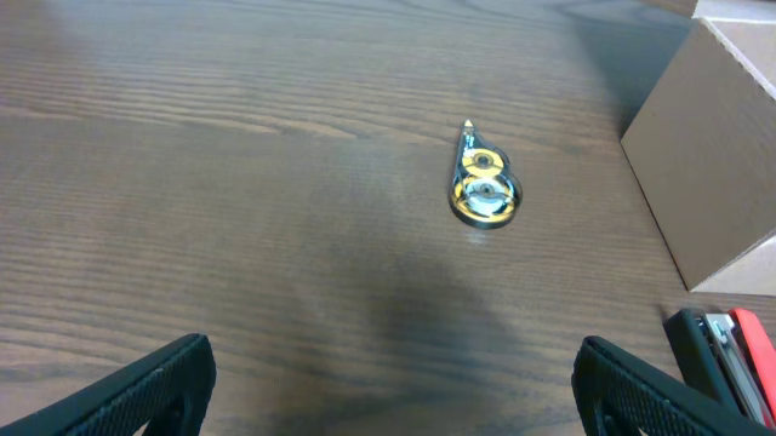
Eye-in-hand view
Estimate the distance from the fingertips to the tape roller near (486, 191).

roughly 7.2 in

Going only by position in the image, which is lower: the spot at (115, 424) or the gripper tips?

The spot at (115, 424) is lower in the image.

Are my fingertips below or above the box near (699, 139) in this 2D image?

The fingertips appear below the box near (699, 139) in the 2D image.

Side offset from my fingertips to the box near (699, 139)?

Just about 7.0 in right.

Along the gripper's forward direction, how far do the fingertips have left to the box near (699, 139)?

6.0 in in the pointing direction.

